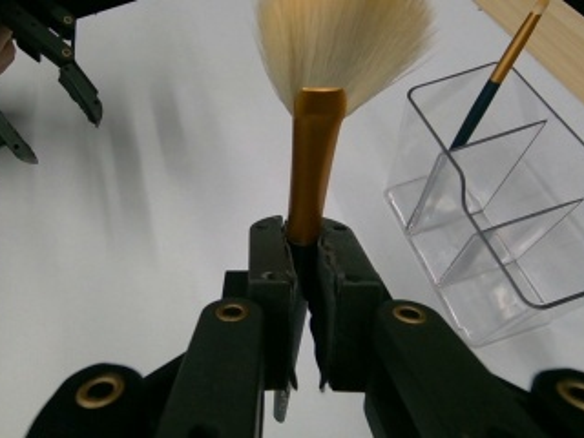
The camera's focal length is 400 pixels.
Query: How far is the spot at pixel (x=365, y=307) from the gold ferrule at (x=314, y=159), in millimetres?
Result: About 32 mm
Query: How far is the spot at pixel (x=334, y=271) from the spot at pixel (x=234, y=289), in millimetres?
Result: About 23 mm
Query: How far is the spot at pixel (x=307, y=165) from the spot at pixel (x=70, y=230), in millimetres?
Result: About 296 mm
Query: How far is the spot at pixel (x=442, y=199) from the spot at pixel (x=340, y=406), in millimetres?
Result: About 137 mm
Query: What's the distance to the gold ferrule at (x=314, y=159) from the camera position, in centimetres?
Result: About 9 cm
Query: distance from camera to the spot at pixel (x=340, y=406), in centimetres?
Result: About 24 cm
